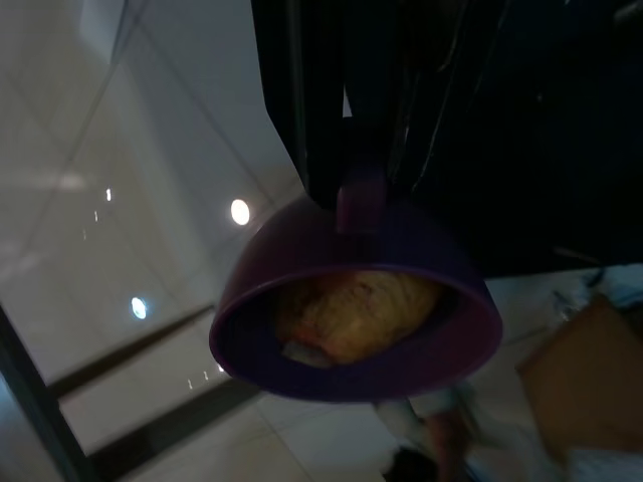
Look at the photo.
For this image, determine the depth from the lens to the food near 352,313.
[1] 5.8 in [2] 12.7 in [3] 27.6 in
1

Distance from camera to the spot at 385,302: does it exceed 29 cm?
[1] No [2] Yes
1

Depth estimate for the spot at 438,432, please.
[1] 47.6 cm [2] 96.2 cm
2

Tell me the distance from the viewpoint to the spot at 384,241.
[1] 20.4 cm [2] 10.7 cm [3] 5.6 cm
2

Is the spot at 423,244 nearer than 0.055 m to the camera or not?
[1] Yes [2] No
2

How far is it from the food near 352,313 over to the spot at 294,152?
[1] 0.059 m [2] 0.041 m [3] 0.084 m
3

